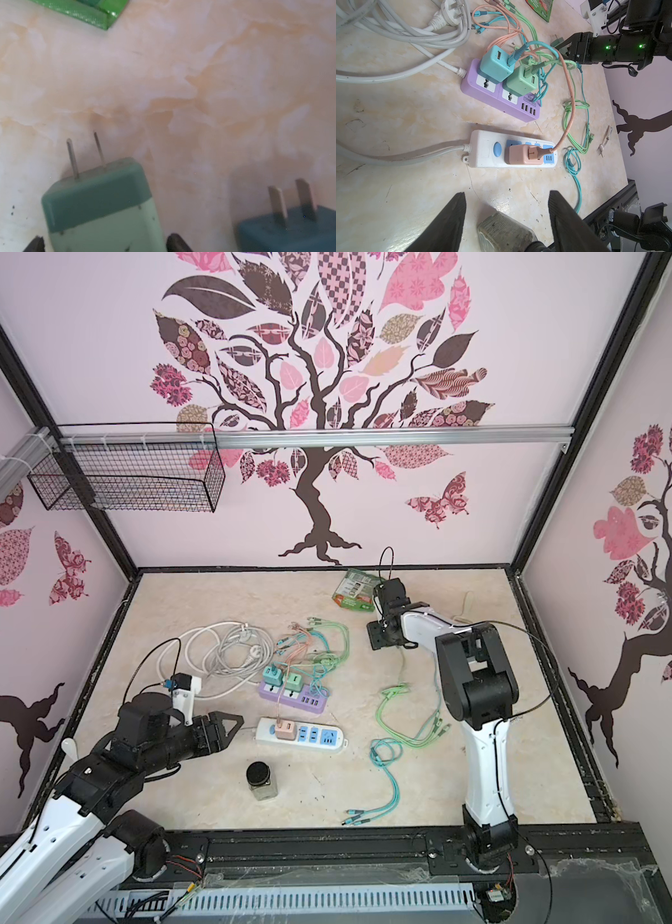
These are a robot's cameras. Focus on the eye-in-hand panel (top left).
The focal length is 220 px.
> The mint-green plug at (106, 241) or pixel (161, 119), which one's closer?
The mint-green plug at (106, 241)
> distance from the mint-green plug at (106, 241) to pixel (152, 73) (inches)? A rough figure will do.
3 inches
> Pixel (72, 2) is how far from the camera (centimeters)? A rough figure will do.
9 centimeters
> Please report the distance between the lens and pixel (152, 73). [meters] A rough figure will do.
0.11 meters
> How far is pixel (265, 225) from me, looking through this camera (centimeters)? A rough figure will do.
11 centimeters
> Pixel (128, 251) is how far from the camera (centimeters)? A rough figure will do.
8 centimeters
